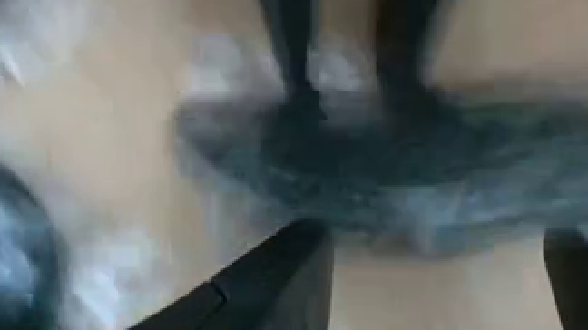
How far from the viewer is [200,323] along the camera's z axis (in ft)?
0.22

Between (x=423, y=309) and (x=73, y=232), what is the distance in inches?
3.16

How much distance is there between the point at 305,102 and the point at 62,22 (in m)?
0.06

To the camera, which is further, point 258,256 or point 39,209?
point 39,209

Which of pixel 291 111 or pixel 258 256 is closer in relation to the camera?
pixel 258 256

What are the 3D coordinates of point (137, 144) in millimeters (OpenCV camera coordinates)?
(-36, -5, 144)

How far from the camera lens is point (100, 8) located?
0.504 ft

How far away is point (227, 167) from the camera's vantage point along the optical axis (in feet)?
0.47

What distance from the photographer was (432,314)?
5.45 inches

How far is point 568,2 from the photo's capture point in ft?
0.56

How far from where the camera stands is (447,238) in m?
0.14

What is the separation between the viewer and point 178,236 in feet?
0.45

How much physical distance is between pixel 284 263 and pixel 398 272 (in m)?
0.07

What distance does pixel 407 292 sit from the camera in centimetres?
13.9

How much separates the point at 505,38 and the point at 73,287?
0.13 metres

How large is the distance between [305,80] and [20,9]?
0.07 meters

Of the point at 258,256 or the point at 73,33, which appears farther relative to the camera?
the point at 73,33

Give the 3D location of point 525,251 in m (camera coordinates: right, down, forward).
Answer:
(0.059, 0.022, 0.146)

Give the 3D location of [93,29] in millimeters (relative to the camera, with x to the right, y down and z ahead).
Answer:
(-49, -34, 152)

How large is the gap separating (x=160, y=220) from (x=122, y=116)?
2.7 cm

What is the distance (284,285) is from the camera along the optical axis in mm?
75
